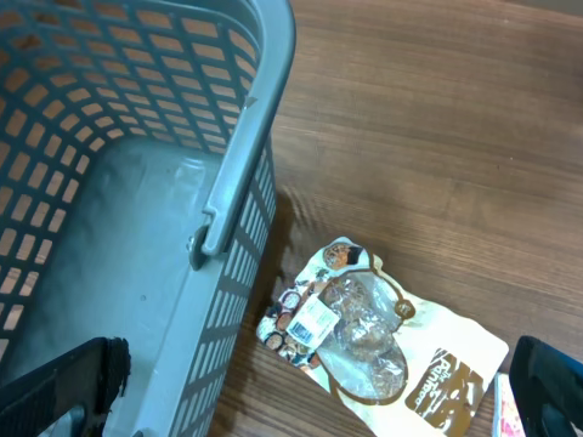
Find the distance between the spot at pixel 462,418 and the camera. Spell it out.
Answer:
Thirty-eight centimetres.
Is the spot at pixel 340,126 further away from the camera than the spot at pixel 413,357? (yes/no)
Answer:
Yes.
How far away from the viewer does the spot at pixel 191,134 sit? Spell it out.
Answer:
Forty-four centimetres.
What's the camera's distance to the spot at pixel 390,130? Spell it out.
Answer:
Fifty centimetres.
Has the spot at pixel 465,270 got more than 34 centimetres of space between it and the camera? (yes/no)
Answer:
Yes.
